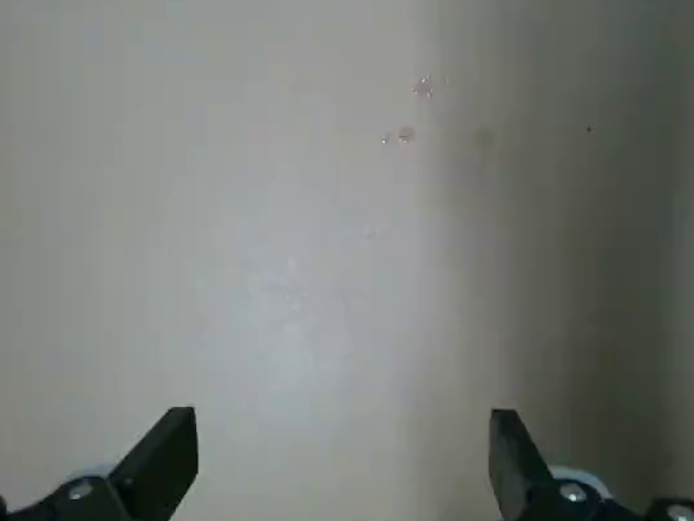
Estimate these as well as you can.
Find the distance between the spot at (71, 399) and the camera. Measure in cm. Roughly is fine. 62 centimetres
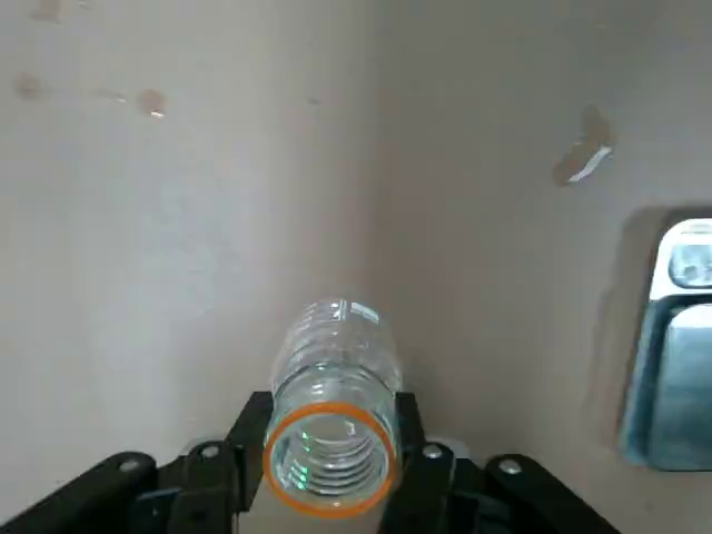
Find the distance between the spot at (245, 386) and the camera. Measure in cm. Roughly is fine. 35 centimetres
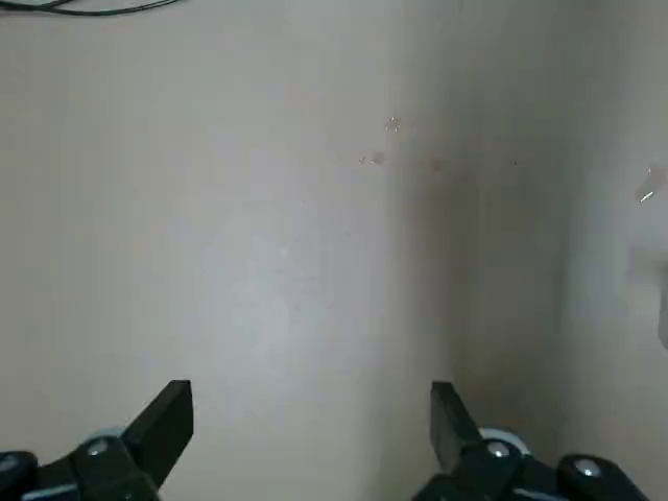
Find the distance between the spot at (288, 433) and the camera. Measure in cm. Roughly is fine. 64 centimetres
